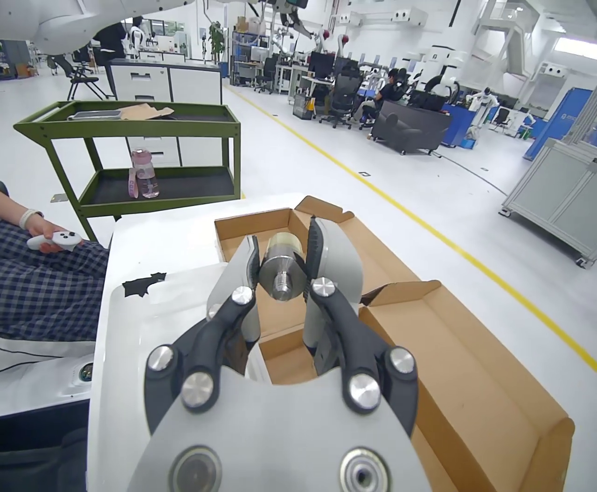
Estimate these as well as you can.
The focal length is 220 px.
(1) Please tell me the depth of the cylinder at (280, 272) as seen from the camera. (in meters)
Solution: 0.109 m, roughly.
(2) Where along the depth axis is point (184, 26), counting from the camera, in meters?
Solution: 4.837 m.
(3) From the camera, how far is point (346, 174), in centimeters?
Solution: 247.9 cm.
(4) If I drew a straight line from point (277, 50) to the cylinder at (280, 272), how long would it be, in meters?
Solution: Looks like 6.892 m.
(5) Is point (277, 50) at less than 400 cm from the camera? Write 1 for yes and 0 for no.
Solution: 0
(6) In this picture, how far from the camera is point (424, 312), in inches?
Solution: I'd estimate 18.7 in.
